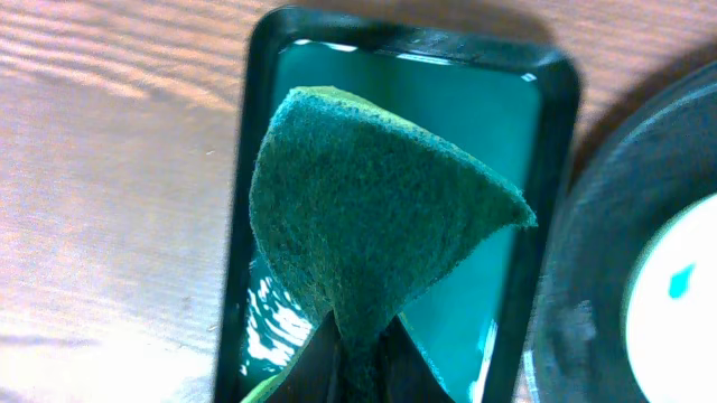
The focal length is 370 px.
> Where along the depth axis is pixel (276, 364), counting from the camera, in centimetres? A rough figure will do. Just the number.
26
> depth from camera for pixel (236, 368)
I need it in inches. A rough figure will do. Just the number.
10
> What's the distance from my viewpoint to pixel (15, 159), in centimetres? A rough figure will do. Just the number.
25
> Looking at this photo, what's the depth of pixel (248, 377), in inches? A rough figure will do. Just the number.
10
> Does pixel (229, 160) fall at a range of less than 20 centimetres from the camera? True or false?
False.
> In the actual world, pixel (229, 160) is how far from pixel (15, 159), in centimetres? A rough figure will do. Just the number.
15
